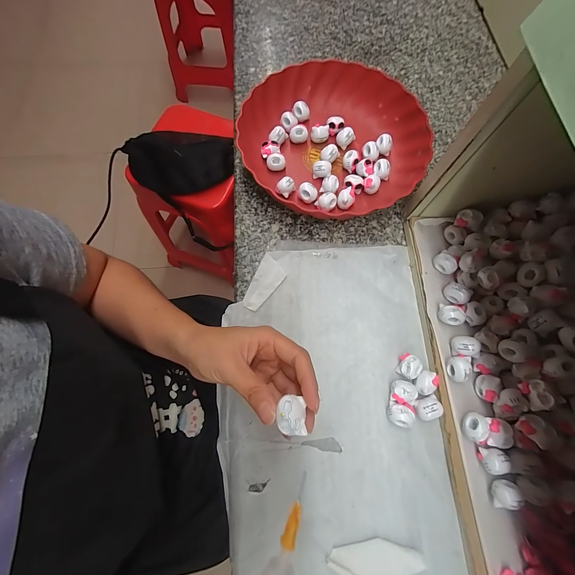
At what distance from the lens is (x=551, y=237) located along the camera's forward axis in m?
0.274

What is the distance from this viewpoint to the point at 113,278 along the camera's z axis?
0.995 feet

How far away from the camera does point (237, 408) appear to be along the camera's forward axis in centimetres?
28.4

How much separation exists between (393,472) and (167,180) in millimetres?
714

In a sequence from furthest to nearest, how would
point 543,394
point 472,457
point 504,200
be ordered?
point 504,200 → point 472,457 → point 543,394

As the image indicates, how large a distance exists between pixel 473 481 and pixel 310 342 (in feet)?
0.661

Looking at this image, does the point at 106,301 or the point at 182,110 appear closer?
the point at 106,301

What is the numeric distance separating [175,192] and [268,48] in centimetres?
36.6

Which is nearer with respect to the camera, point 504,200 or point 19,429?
point 19,429

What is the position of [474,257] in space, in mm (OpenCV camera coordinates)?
(200, -32, 284)

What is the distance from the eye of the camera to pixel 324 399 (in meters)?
0.283

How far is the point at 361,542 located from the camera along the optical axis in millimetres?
246

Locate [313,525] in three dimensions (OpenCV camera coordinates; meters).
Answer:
(0.024, 0.226, 0.251)

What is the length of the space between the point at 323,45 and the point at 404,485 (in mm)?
652

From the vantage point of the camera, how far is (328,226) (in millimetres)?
351

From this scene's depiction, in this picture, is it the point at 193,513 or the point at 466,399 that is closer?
the point at 466,399

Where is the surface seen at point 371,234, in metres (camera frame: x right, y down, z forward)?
(0.110, -0.070, 0.349)

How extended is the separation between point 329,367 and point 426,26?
0.628m

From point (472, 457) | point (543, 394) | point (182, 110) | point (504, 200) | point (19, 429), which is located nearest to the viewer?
point (19, 429)

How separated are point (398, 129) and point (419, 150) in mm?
60

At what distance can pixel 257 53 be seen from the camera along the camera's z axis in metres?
0.452

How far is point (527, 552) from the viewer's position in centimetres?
23.1

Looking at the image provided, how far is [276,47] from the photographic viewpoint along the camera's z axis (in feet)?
1.496
